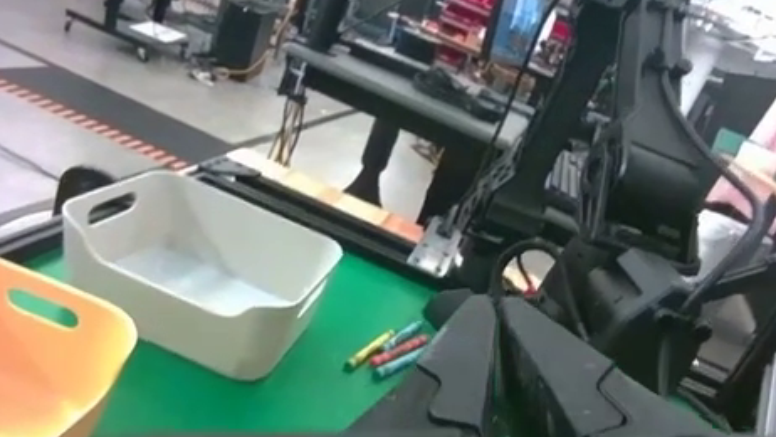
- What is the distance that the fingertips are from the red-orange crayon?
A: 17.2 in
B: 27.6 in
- A
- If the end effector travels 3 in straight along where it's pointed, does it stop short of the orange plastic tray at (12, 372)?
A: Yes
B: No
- A
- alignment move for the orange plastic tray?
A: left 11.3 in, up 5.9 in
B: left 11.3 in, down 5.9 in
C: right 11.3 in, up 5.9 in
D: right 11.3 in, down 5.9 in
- B
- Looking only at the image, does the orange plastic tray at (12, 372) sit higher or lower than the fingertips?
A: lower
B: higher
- A
